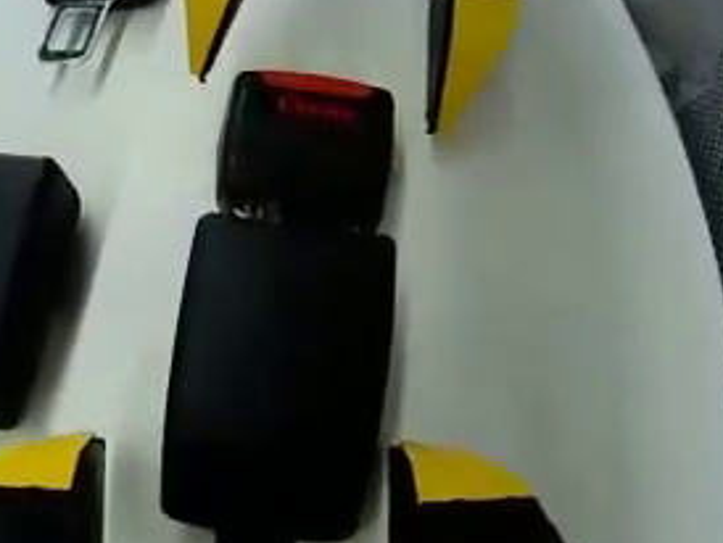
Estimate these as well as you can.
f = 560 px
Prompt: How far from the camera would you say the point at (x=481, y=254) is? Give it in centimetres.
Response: Estimated at 18.0cm.

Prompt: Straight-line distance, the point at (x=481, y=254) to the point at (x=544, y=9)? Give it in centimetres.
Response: 13.9cm

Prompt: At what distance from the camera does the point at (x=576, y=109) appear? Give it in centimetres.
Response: Somewhere near 21.3cm.

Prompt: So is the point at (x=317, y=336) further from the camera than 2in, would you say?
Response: Yes.

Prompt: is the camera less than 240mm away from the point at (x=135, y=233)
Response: Yes.

